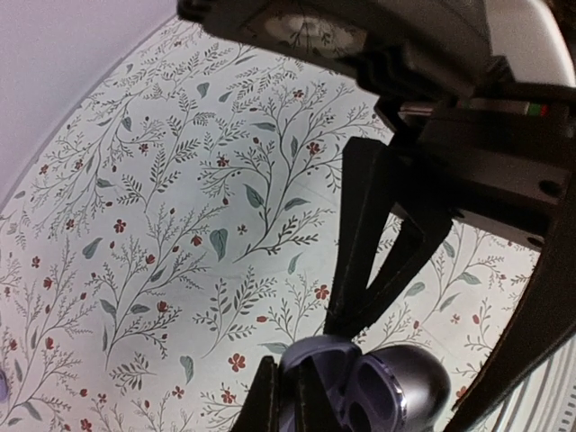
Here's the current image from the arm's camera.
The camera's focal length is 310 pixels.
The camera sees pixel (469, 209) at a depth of 11.1cm.
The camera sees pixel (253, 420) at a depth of 5.8cm.
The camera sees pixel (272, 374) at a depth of 7.8cm.
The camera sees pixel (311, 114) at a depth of 36.9cm.
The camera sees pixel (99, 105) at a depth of 40.2cm.
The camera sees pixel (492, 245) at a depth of 29.2cm.
